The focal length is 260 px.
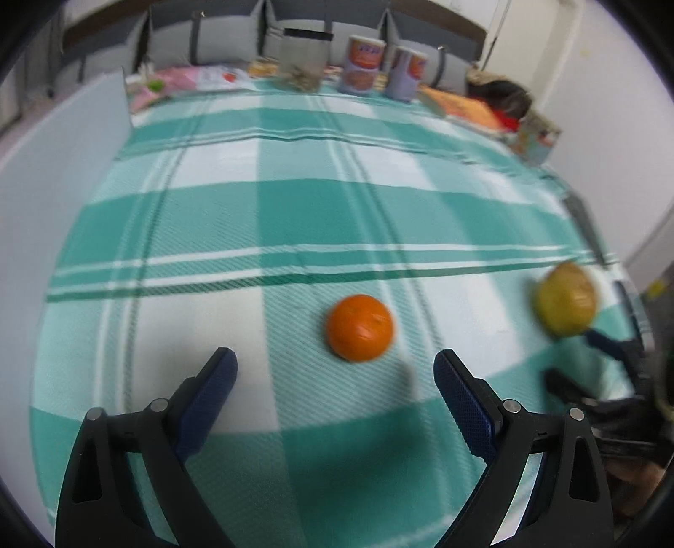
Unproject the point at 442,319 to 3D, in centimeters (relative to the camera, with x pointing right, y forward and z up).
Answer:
(6.7, 15.2, -2.6)

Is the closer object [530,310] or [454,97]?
[530,310]

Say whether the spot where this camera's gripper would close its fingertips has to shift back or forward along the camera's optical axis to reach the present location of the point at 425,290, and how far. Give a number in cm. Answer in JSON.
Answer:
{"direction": "forward", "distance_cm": 3.2}

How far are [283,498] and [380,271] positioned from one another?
0.140 metres

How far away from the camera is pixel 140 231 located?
0.146 m

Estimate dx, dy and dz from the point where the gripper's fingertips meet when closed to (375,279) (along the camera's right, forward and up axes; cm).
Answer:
(2.6, 2.9, 3.4)

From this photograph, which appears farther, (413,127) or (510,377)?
(413,127)

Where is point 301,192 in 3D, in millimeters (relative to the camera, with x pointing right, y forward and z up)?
(-26, 193, 67)

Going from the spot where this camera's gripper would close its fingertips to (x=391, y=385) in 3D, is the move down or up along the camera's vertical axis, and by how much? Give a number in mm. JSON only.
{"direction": "down", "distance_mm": 20}

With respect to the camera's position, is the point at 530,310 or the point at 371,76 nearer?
the point at 530,310

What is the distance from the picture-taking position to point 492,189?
10.92 inches

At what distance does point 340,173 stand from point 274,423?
0.654 feet

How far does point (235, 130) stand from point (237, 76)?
8.32 inches

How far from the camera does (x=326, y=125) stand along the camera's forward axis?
0.277 metres

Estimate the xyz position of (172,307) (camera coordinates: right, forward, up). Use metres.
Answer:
(-0.090, 0.124, -0.016)

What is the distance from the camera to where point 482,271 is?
7.31 inches

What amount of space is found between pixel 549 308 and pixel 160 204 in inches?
12.52

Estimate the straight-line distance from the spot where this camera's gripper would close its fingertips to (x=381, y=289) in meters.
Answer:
0.048

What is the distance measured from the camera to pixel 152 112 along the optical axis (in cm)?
26.4

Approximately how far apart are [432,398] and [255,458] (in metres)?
0.095

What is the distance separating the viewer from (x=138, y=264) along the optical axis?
133 millimetres

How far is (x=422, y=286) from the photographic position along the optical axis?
164 millimetres

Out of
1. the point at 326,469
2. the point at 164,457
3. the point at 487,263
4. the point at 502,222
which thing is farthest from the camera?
the point at 502,222

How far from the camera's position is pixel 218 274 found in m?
0.141

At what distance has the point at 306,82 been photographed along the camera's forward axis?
352 millimetres

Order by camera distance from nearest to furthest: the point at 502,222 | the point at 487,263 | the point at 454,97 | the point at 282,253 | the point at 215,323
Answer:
the point at 215,323 → the point at 282,253 → the point at 487,263 → the point at 502,222 → the point at 454,97

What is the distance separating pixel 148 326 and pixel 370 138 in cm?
29.3
